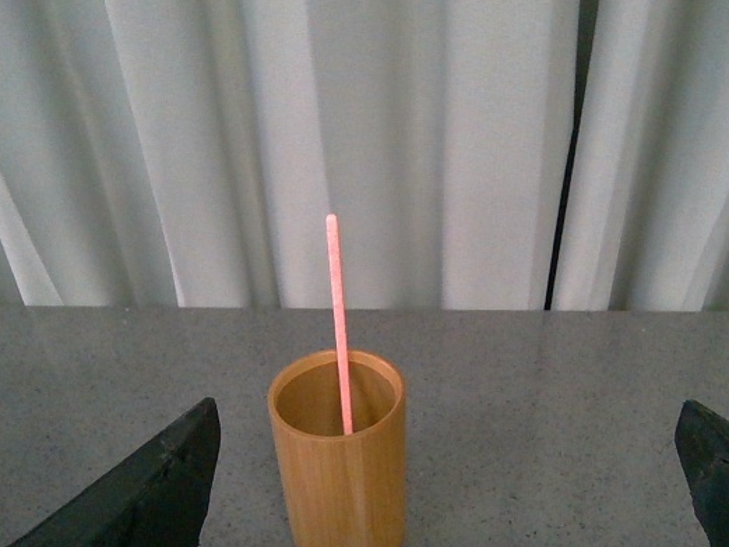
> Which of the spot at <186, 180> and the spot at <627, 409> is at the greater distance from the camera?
spot at <186, 180>
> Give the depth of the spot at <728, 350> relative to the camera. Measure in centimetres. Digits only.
55.5
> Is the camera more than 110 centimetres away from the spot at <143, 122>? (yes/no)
No.
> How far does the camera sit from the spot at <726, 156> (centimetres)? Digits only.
52.7
